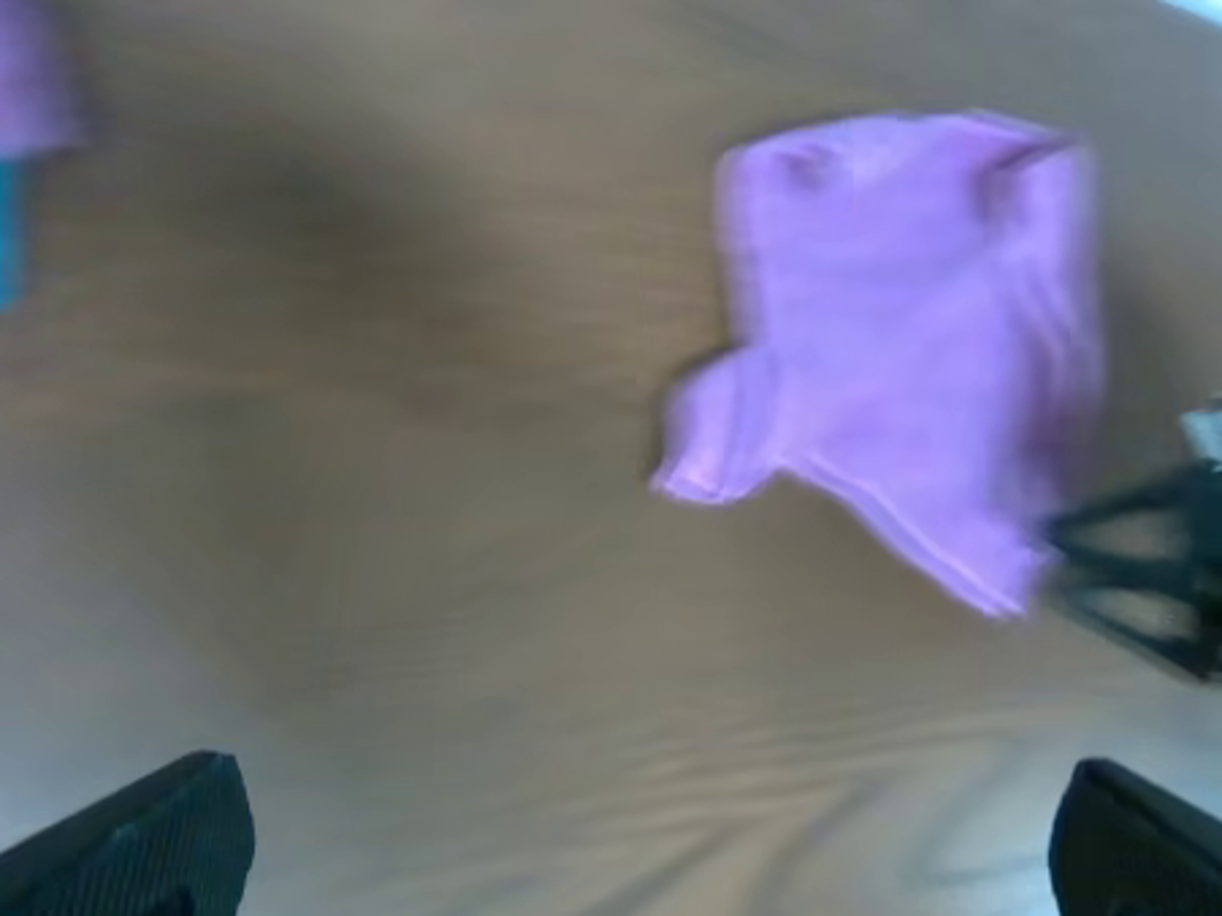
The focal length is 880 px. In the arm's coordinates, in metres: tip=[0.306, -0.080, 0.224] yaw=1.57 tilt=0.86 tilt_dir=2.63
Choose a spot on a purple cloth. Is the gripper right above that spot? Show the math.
Purple cloth: at (903, 391)
Going straight down, the gripper lands at: (287, 750)
Offset right in the image ≈ 0.289 m
Offset up in the image ≈ 0.185 m
Image right, in the arm's axes = (cos(yaw), sin(yaw)) = (cos(1.57), sin(1.57)) = (0.001, 1.000)
Image up, in the arm's axes = (-sin(yaw), cos(yaw)) = (-1.000, 0.001)
Move = offset right * image right + offset up * image up = 0.289 * (0.001, 1.000) + 0.185 * (-1.000, 0.001) = (-0.185, 0.289) m
New position = tip + move = (0.306, -0.080) + (-0.185, 0.289) = (0.121, 0.209) m
Distance to move = sqrt((-0.185)^2 + 0.289^2) = 0.343 m
Lined up (within 0.02 m)? 0.343 >= 0.02, so no
